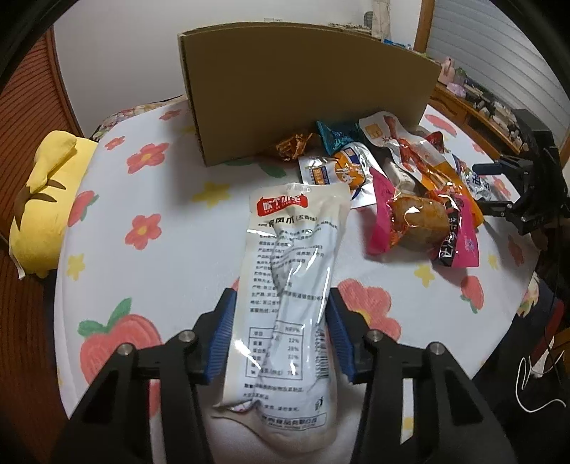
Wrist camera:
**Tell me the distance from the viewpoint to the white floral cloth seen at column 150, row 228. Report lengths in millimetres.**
152 mm

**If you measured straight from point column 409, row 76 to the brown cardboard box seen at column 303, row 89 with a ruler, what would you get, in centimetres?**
14.4 cm

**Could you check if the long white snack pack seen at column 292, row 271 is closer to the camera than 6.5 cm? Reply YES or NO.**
NO

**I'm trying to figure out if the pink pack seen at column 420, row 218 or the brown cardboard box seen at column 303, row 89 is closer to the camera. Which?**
the pink pack

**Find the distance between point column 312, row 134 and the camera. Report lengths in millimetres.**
184 mm

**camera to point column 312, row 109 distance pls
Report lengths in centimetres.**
18.0 cm

